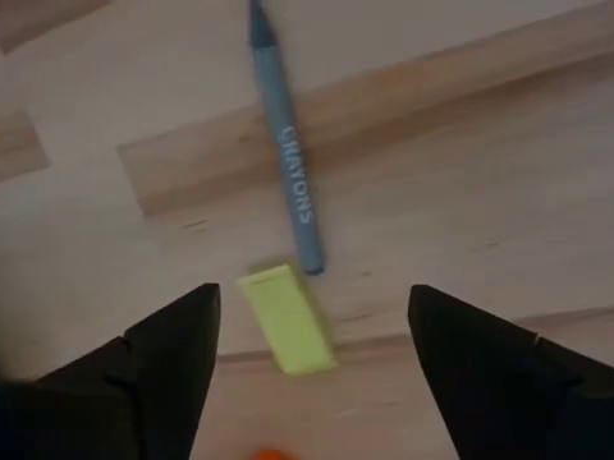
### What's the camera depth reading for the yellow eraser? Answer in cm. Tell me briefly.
The distance from the camera to the yellow eraser is 15.6 centimetres.

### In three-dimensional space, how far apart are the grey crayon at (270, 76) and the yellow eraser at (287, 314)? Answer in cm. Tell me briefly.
Going straight from the grey crayon at (270, 76) to the yellow eraser at (287, 314) covers 8.4 centimetres.

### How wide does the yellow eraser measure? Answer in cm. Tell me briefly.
The yellow eraser is approximately 2.2 centimetres in width.

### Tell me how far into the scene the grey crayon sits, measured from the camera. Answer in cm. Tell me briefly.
Looking through the camera, the grey crayon is about 12.8 centimetres away.

